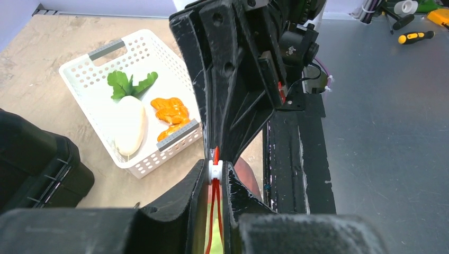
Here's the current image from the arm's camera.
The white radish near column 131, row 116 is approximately 4.9 centimeters in width.
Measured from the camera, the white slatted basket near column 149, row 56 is 57.2 centimeters away.
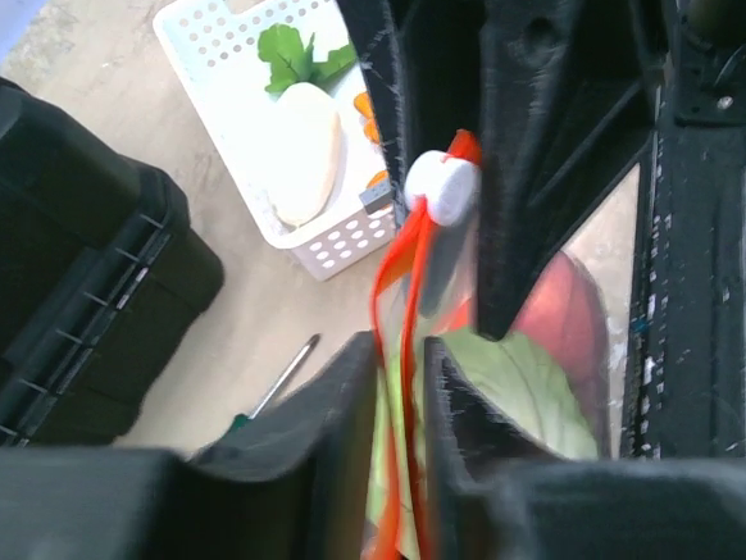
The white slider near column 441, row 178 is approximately 1.7 centimeters in width.
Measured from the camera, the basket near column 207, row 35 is 51.6 centimeters away.
